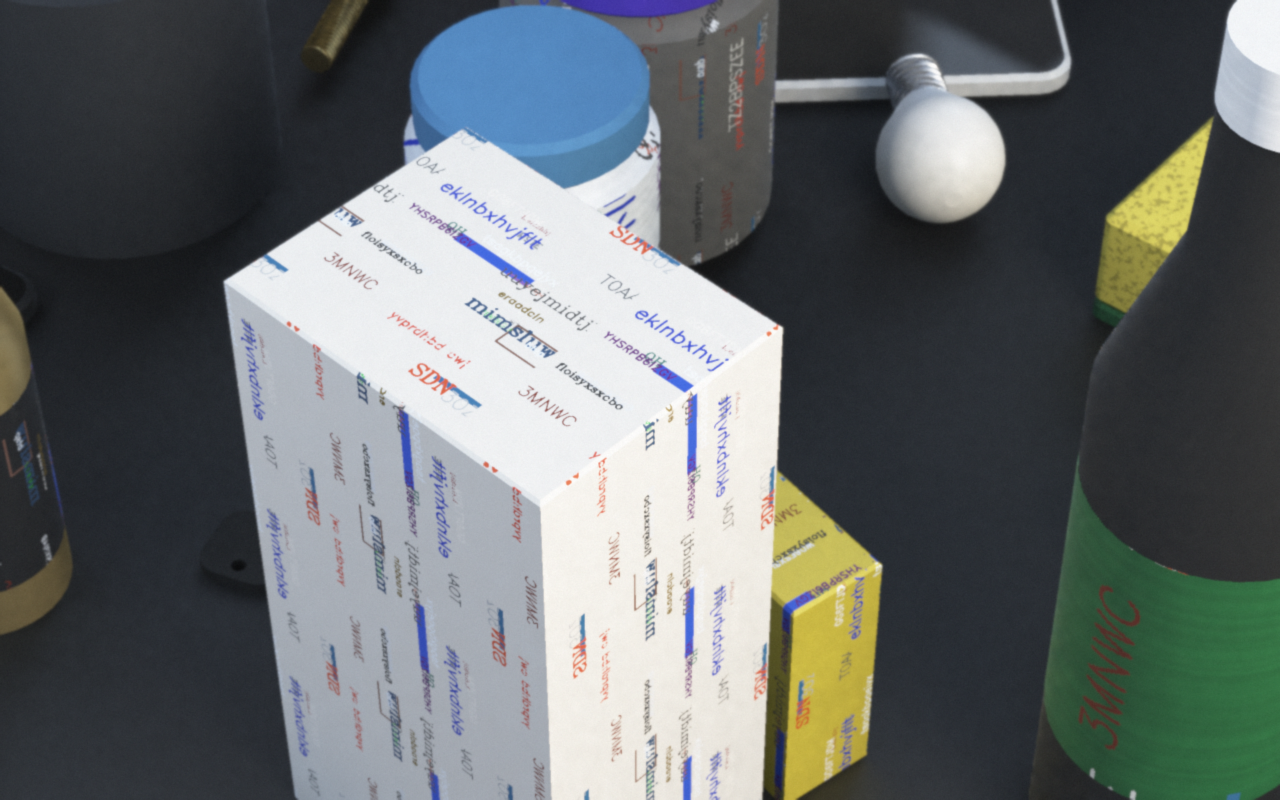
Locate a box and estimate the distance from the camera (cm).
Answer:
(508, 496), 54.0 cm

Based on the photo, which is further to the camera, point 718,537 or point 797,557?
point 797,557

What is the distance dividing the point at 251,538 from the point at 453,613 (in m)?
0.179

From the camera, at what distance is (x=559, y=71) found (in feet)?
2.329

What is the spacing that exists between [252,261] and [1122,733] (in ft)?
1.026

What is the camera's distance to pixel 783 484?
67.1 centimetres

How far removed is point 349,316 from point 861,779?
0.200 meters

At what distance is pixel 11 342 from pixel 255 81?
0.166 meters

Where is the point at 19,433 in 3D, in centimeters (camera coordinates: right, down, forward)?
(-14.8, 0.8, 69.5)

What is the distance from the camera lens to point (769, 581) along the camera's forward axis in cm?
61.8

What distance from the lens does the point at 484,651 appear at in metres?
0.581

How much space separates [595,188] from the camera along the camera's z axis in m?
0.704

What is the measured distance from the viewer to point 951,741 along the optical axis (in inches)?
27.78

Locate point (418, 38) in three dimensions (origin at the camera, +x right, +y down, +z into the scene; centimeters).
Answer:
(-6.8, -11.2, 90.3)

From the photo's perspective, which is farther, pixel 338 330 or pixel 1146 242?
pixel 1146 242

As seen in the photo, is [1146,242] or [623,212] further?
[1146,242]

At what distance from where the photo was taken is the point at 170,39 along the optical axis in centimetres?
78.5

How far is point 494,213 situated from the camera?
1.936ft
